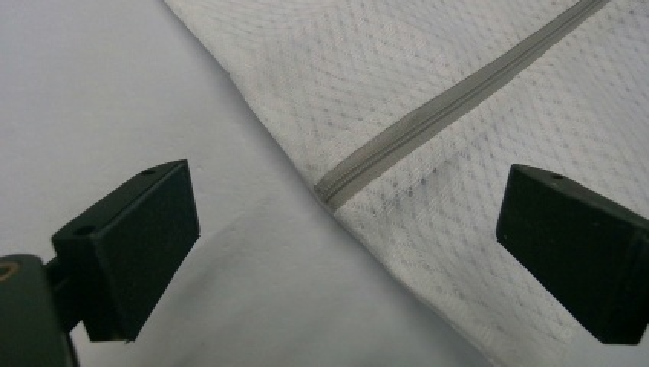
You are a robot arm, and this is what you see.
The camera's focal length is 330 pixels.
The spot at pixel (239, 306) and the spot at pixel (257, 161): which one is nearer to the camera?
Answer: spot at pixel (239, 306)
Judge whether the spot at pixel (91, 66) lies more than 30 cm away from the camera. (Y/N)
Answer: N.
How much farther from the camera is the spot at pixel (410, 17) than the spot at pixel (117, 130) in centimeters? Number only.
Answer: 2.9
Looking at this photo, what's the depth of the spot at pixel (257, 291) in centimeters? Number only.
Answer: 11.4
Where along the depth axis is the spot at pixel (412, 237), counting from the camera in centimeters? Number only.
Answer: 12.4
